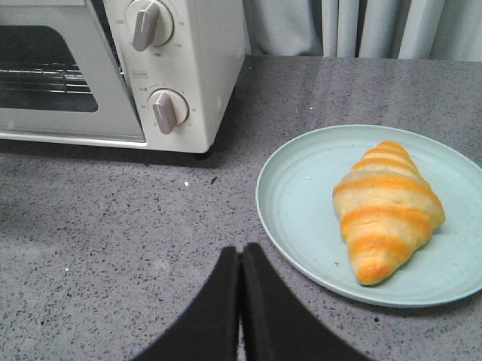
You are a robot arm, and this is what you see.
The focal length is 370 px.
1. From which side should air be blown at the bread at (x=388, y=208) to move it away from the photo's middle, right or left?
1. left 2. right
1
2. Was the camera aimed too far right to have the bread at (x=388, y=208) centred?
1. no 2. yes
1
